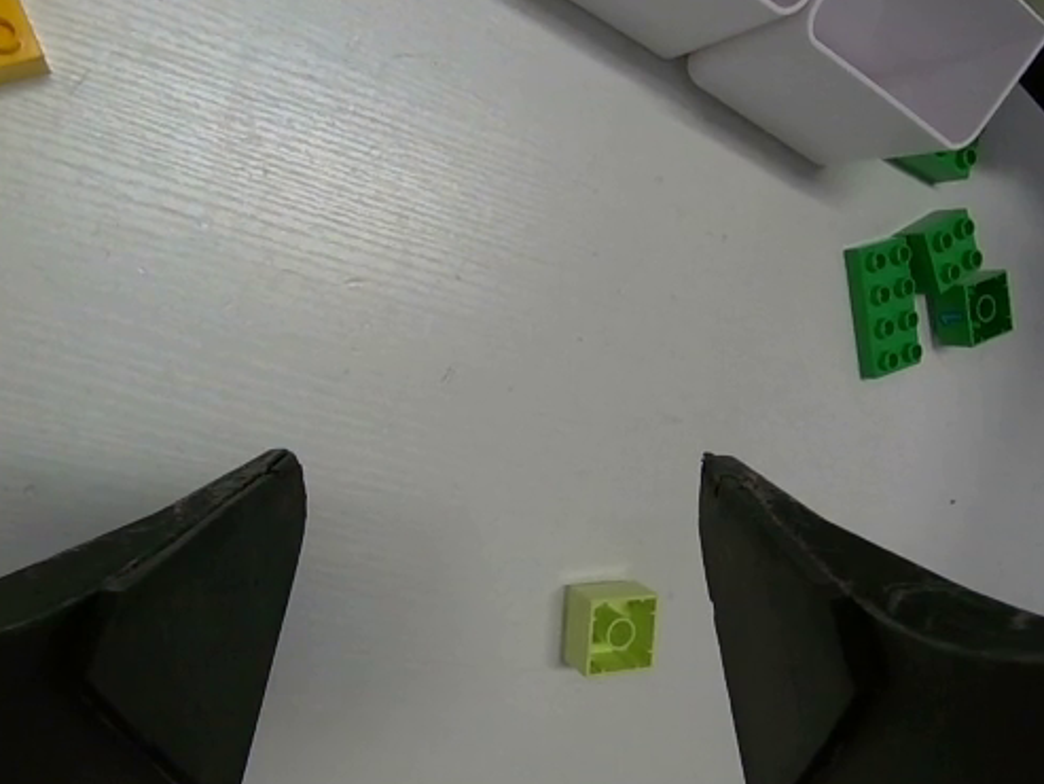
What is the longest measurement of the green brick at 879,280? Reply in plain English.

Around 63 millimetres long.

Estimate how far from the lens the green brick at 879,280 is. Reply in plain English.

Its depth is about 393 millimetres.

